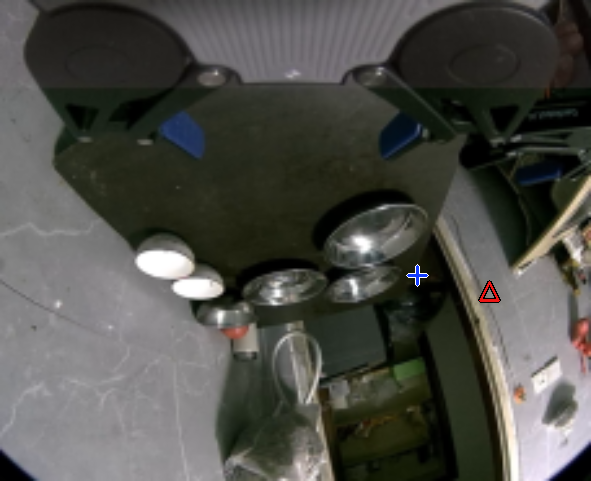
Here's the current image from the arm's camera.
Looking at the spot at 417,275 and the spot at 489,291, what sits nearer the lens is the spot at 489,291.
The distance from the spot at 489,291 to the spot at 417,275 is 94.7 cm.
